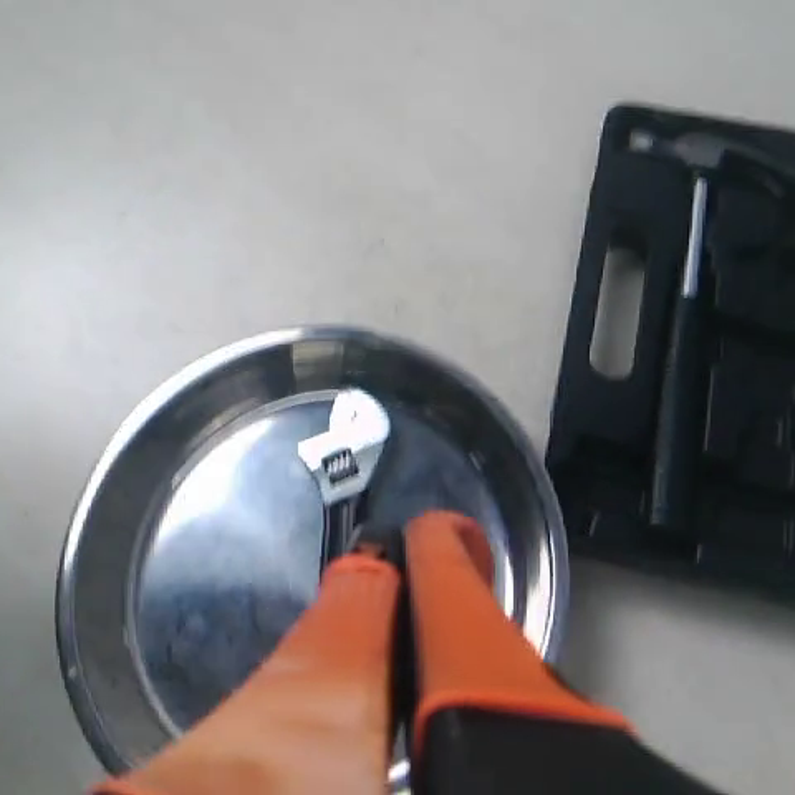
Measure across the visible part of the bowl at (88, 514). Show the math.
Real size ~ 23.6 cm
Edge pixels: (56, 587), (539, 464)
Size in pixels = sqrt((539 - 56)**2 + (587 - 464)**2) = 498 px
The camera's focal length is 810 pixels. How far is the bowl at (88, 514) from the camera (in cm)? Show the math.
Depth = focal length * real size / size in pixels = 810 * 23.6 / 498 = 38.4 cm
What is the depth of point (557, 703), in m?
0.072
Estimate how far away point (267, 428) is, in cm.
44.6
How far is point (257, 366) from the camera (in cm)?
43.6
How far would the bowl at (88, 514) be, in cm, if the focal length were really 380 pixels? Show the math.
Depth = focal length * real size / size in pixels = 380 * 23.6 / 498 = 18.0 cm
